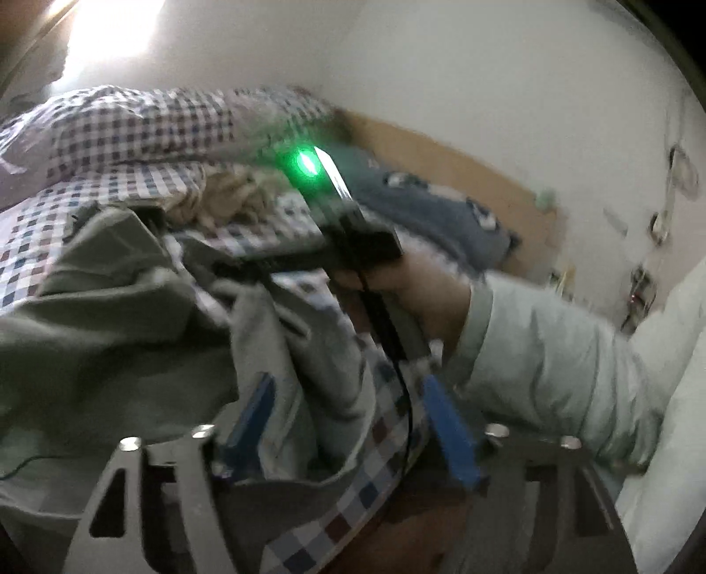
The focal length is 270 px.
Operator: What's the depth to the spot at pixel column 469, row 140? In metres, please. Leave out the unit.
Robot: 0.95
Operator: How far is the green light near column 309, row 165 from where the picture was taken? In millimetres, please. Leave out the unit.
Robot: 180
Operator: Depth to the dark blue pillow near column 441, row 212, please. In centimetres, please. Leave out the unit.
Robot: 80
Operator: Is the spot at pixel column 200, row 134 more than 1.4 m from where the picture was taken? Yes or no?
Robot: no
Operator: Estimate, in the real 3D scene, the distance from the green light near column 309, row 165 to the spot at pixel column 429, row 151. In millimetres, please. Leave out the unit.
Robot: 1137
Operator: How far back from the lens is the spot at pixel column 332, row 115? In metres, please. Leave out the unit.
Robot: 1.03
